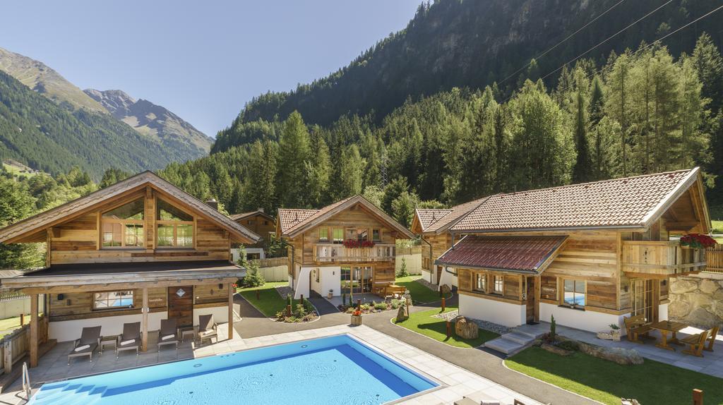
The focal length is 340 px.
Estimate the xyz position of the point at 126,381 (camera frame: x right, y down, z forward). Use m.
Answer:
(-8.23, 6.26, 11.92)

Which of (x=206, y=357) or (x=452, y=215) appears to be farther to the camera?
(x=452, y=215)

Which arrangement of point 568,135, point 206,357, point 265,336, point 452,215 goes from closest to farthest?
1. point 206,357
2. point 265,336
3. point 452,215
4. point 568,135

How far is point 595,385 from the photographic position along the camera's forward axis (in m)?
10.8

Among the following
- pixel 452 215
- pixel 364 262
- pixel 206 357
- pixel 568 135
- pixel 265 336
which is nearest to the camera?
pixel 206 357

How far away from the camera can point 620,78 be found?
33688mm

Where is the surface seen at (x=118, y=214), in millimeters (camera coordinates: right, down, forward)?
(-11177, 537, 15719)

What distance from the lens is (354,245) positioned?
80.0ft

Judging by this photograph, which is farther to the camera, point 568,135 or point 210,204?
point 568,135

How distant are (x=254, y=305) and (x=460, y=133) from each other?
123 feet

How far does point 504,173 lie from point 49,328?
132 feet

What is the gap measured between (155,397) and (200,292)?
22.4 ft

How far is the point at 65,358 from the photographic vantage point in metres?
13.3

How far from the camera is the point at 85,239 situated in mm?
15266

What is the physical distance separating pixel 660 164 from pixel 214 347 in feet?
121

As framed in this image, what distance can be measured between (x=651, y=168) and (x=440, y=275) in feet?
69.5

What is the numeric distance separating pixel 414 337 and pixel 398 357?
271 centimetres

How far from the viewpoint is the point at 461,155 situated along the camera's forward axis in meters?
46.3

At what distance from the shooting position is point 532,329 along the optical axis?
51.3 ft

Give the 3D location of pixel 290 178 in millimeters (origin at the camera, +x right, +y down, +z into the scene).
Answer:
(-10805, -3709, 51938)

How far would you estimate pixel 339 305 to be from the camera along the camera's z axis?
894 inches

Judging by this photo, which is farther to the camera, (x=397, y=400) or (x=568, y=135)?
(x=568, y=135)

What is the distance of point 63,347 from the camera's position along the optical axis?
14.6 metres
